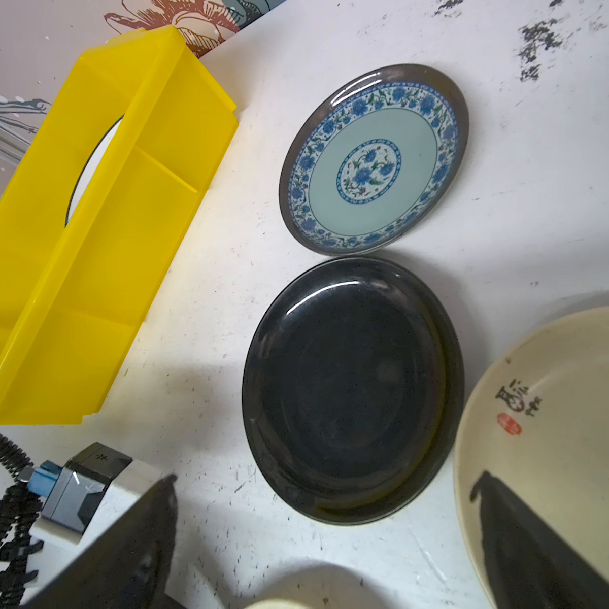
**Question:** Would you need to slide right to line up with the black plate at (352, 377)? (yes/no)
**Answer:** yes

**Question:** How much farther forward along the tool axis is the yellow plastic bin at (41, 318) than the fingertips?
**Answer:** 18.3 centimeters in the pointing direction.

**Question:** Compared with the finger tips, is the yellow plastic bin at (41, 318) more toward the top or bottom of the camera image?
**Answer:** The yellow plastic bin at (41, 318) is closer to the top edge than the finger tips.

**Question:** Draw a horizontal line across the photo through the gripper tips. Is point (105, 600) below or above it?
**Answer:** In the photo, point (105, 600) is below the gripper tips.

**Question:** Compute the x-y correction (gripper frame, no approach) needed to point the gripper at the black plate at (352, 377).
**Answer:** In gripper coordinates, pointing the fingers straight at the black plate at (352, 377) calls for a shift of 1.5 centimeters right and 5.4 centimeters down.

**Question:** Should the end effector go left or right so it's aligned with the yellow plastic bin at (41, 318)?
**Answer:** I'd say left.

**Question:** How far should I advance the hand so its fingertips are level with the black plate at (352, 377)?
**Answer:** The black plate at (352, 377) is 11.8 centimeters ahead.

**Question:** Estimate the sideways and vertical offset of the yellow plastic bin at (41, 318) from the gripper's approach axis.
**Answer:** Move the gripper 24.0 centimeters left and 5.1 centimeters down.

